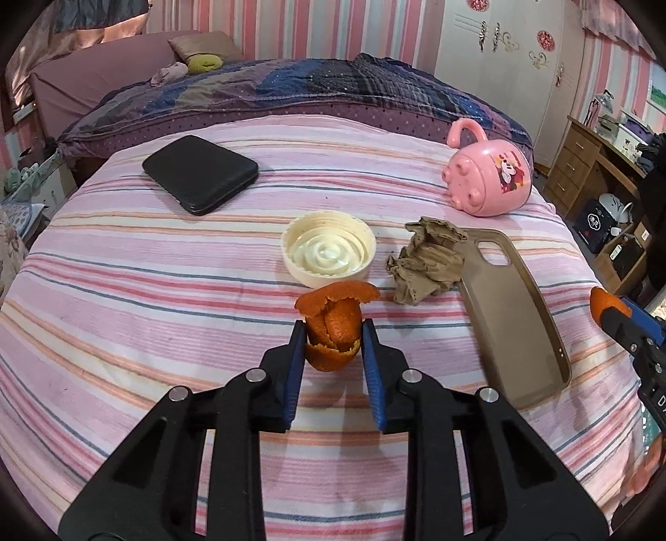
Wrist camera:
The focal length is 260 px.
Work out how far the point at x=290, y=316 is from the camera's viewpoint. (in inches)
5.5
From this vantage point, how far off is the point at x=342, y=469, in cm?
8.8
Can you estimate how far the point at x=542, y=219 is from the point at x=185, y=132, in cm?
49.8
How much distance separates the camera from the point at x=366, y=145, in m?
0.270
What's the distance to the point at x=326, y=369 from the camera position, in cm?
11.1
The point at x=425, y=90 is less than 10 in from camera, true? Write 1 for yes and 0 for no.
0
